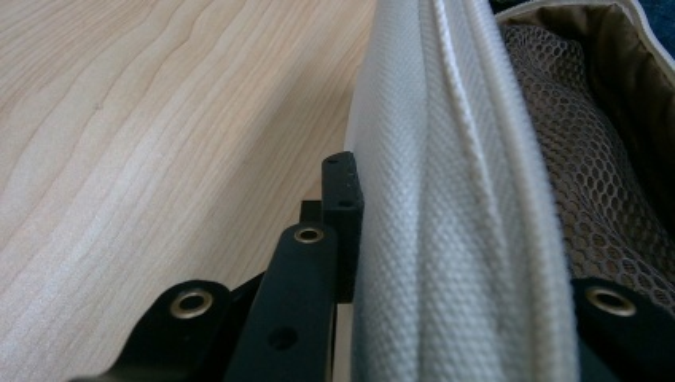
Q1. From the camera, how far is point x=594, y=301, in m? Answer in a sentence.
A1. From where the picture was taken, point x=594, y=301 is about 0.061 m away.

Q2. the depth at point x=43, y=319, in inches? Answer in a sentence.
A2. The distance from the camera to point x=43, y=319 is 4.6 in.

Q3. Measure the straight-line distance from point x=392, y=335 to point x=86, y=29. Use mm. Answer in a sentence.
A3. From point x=392, y=335 to point x=86, y=29 it is 225 mm.

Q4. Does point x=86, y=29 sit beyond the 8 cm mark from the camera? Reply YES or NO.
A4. YES

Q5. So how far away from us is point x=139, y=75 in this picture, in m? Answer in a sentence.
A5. The distance between the lens and point x=139, y=75 is 0.182 m.

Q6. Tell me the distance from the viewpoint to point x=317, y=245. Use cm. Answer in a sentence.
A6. The distance from the camera to point x=317, y=245 is 7.5 cm.

